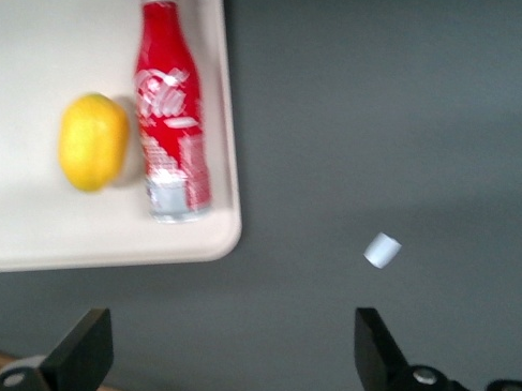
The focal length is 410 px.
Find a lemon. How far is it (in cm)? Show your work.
Location: (93, 136)
Endpoints: (87, 191), (99, 93)
Span in pixels = √((99 - 87)² + (191 - 93)²) = 99 px
Actual span ≈ 8.0 cm
Depth = focal length × actual span / span in pixels = 410 × 8.0 / 99 = 33.1 cm
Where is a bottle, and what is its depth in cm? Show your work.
Location: (167, 79)
Endpoints: (136, 100), (199, 93)
Span in pixels = √((199 - 136)² + (100 - 93)²) = 63 px
Actual span ≈ 4.9 cm
Depth = focal length × actual span / span in pixels = 410 × 4.9 / 63 = 31.9 cm
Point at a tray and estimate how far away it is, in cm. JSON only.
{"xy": [17, 33], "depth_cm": 35.1}
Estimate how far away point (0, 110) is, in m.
0.36
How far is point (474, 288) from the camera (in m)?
0.39
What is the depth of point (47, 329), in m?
0.41
